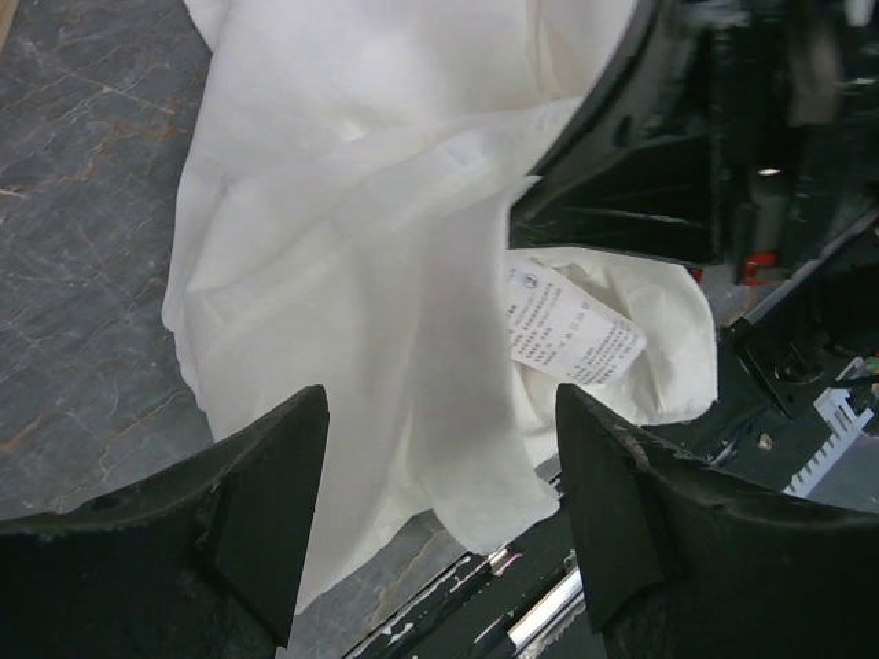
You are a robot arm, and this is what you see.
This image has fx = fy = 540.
hmm, the hanging cloth at column 386, row 247... left of my hand or right?
1. left 2. right

1. left

